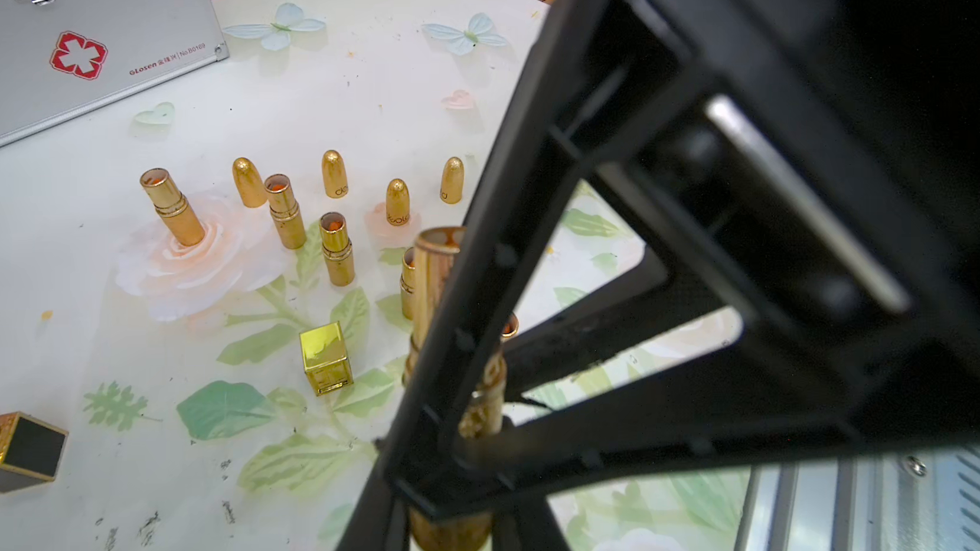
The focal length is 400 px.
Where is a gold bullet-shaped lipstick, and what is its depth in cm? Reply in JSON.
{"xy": [166, 195], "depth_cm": 26.9}
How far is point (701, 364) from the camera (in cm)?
6.2
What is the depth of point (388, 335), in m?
0.274
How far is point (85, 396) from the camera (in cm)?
23.5
